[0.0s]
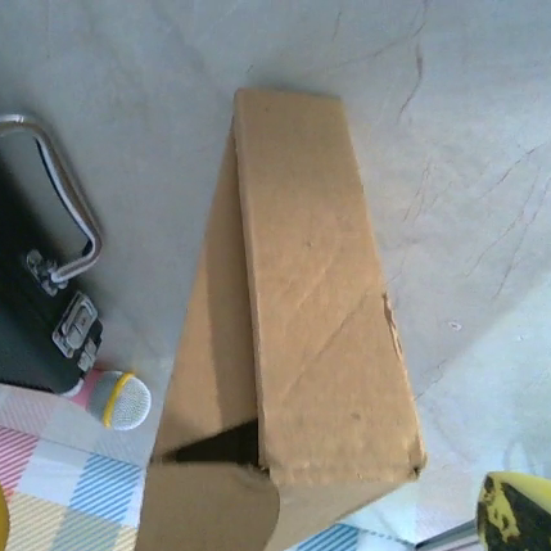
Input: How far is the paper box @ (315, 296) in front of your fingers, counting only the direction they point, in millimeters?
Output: ~50 mm
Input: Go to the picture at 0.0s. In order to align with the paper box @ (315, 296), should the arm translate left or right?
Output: Right
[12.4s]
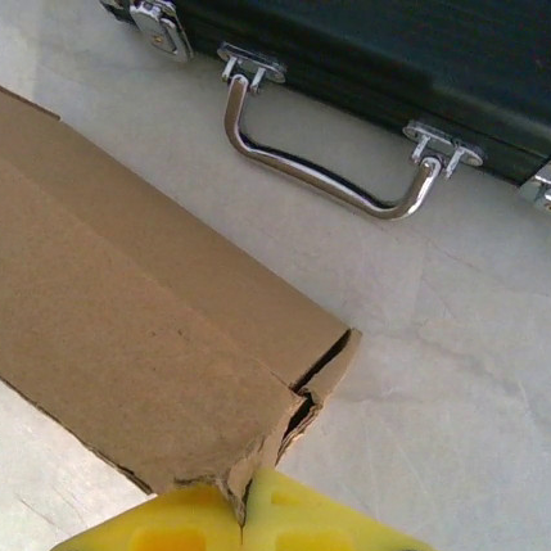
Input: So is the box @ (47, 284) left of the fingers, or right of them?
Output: Left
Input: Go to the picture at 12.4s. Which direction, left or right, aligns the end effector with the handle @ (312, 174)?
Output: Right
